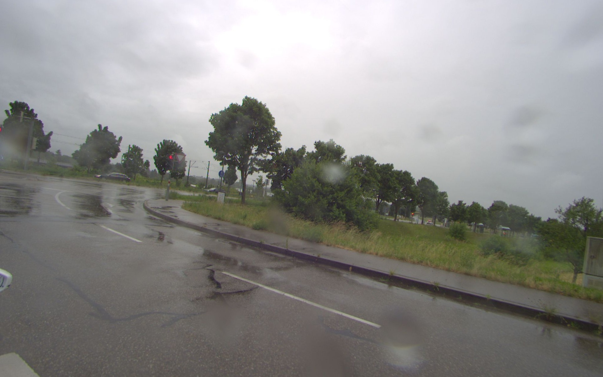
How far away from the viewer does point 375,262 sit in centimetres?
869

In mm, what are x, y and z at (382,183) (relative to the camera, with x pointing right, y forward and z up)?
(13977, 54471, 2320)

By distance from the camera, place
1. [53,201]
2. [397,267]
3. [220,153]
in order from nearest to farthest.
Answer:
1. [397,267]
2. [53,201]
3. [220,153]

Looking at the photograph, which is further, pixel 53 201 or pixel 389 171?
pixel 389 171

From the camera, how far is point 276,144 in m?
27.8

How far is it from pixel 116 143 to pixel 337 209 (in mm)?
49129

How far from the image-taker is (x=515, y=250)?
38311 mm

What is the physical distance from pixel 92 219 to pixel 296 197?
1506cm

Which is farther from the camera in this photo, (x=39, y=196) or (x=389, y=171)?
(x=389, y=171)

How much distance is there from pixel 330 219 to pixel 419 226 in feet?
185

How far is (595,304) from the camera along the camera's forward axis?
691cm

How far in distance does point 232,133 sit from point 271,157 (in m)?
8.03

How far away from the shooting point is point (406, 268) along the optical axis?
853 centimetres

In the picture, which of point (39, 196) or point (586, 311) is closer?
point (586, 311)

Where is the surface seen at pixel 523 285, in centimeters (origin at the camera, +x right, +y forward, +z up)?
(553, 776, -214)

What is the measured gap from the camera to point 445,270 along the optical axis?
339 inches

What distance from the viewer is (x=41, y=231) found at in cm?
707

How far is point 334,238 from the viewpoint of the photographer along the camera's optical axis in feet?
36.4

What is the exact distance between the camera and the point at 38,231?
709cm

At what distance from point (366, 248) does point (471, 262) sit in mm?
3068

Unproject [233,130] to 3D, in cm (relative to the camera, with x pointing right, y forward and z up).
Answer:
(-645, 2867, 595)

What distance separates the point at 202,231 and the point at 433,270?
7737 millimetres

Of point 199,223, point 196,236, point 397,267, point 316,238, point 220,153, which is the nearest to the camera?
point 397,267
